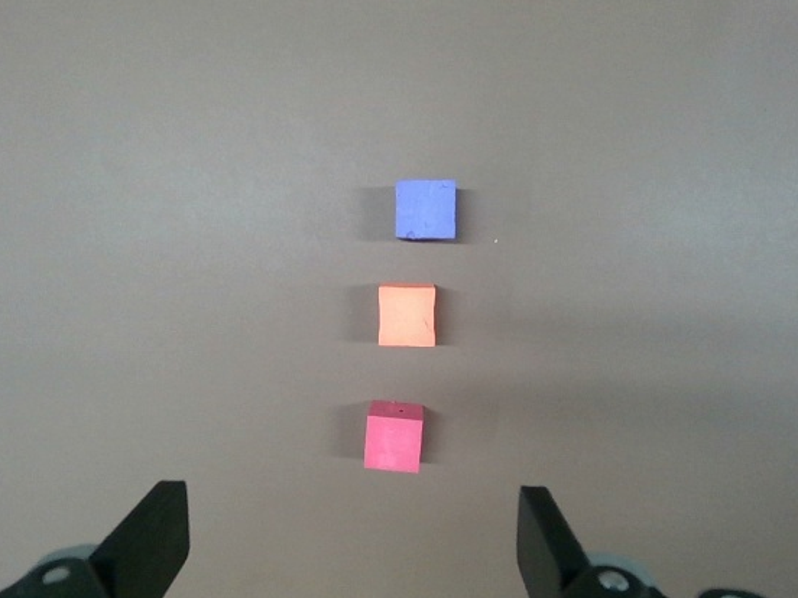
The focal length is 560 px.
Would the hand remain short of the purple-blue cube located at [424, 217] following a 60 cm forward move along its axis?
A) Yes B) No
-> B
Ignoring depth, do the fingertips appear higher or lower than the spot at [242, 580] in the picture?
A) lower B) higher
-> B
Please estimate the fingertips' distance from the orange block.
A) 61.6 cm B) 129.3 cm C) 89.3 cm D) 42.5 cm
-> D
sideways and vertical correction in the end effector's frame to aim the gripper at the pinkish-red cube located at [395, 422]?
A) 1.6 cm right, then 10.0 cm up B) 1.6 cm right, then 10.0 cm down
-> B
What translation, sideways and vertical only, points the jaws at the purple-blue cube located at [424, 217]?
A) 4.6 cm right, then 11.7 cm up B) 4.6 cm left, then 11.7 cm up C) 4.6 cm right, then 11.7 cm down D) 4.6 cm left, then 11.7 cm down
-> A
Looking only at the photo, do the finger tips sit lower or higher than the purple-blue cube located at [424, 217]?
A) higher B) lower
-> B
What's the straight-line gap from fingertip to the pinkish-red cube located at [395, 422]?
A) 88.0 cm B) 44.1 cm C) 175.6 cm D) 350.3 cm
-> B
